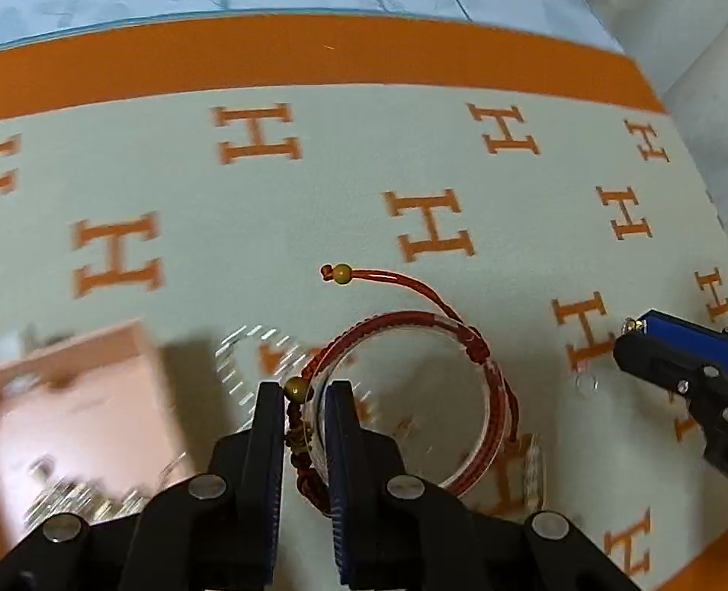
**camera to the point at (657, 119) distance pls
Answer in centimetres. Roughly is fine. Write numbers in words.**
thirty-eight centimetres

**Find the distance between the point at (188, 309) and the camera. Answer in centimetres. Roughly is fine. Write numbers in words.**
twenty-two centimetres

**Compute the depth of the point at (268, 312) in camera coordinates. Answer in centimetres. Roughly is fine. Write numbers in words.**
twenty-three centimetres

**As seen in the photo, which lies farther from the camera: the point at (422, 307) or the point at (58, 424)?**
the point at (422, 307)

